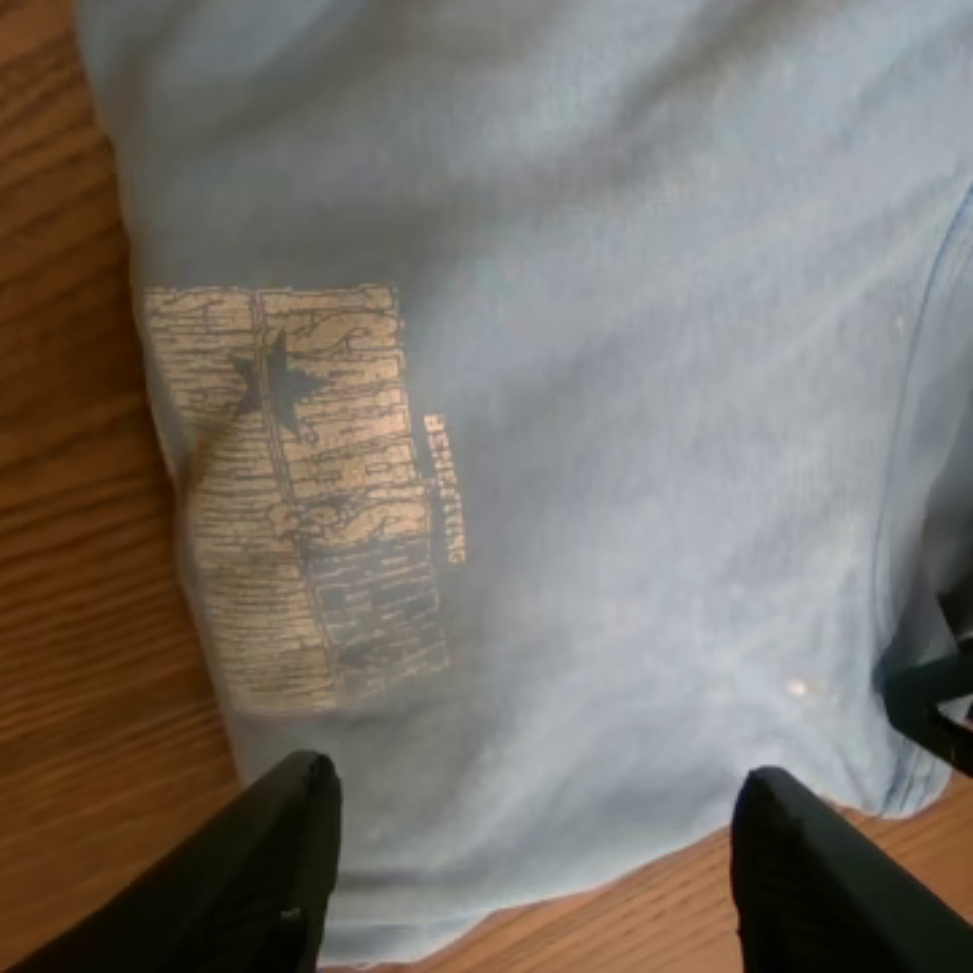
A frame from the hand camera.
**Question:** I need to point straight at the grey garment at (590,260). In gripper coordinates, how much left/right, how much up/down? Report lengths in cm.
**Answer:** 1.0cm right, 3.7cm up

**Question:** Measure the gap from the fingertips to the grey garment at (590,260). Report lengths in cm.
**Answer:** 10.8cm

